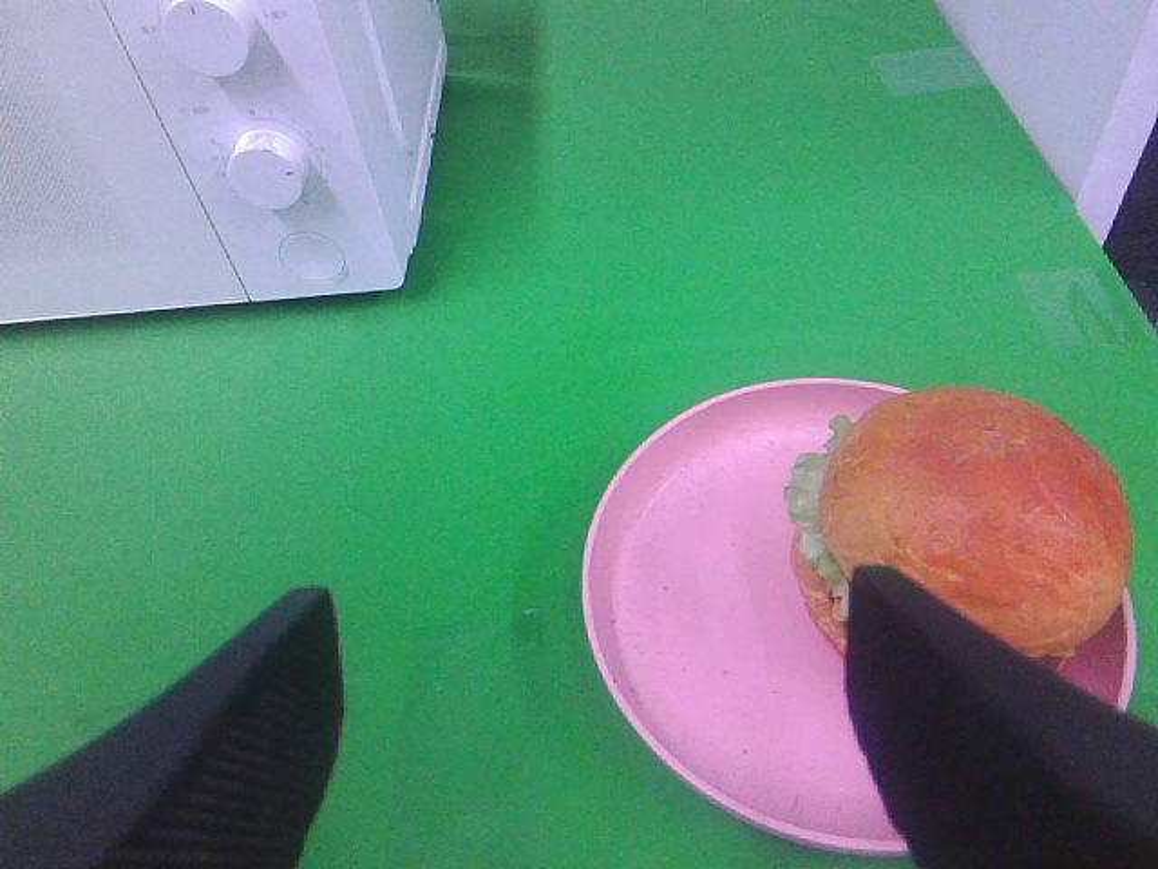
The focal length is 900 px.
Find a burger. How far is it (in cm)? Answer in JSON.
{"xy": [968, 509], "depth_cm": 28.8}
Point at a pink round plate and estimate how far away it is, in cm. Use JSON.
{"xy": [697, 580], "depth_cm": 39.3}
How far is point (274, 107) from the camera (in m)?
0.43
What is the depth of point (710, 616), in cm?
38.2
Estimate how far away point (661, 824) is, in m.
0.34
